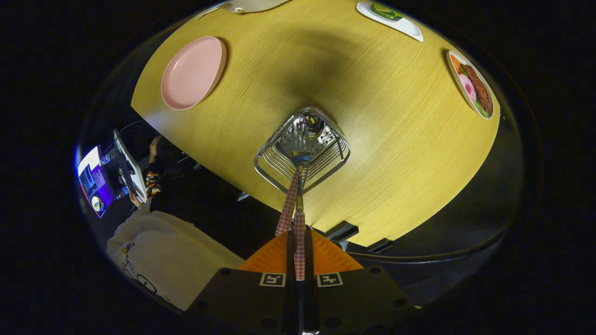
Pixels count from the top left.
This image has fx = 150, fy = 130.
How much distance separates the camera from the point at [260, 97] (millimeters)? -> That's 213 millimeters.
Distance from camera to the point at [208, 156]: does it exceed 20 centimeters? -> yes
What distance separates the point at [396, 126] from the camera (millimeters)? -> Its depth is about 202 millimeters.
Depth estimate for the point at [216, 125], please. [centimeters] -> Its depth is about 25.2 centimeters.
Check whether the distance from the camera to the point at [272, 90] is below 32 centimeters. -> yes
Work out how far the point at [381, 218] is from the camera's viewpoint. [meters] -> About 0.318 meters.
